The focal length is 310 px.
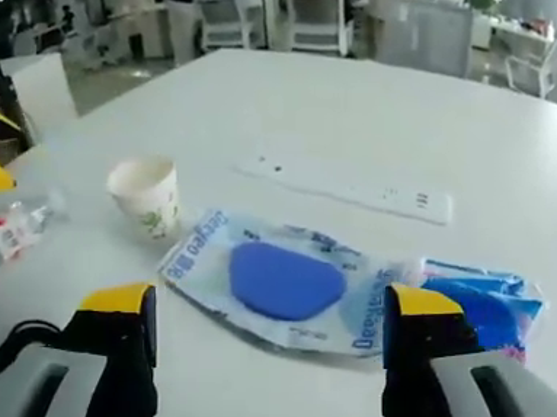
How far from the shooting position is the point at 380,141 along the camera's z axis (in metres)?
0.465

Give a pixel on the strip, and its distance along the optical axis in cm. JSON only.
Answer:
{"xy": [348, 189], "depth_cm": 38.3}

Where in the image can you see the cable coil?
(28,342)

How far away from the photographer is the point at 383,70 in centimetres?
74.0

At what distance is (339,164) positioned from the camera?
42.4cm

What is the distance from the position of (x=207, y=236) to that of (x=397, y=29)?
1.351 meters

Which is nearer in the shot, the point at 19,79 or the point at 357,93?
the point at 357,93

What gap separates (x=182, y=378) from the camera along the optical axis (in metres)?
0.214

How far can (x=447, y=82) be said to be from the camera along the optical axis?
26.68 inches

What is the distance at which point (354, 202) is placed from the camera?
0.366m

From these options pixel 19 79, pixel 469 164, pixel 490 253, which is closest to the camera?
pixel 490 253

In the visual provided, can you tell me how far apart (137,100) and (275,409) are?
68.7cm

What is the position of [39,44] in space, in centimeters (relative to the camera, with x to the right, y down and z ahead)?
(-380.0, -239.6, 324.5)

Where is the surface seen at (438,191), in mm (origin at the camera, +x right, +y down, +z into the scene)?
(212, -15, 370)

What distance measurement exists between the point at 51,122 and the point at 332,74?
1.801 m

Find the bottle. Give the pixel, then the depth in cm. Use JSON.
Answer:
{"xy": [6, 233], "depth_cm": 26.2}

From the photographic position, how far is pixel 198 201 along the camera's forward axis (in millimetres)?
377

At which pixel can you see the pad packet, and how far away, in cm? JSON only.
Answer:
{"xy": [282, 279], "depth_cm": 27.6}

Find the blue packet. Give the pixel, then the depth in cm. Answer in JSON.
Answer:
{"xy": [486, 305], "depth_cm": 21.9}

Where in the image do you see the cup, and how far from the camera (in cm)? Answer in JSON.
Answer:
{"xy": [144, 196], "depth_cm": 26.7}

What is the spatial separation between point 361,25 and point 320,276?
277.2cm

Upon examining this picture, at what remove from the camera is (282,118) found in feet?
1.765

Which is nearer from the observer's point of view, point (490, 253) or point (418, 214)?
point (490, 253)
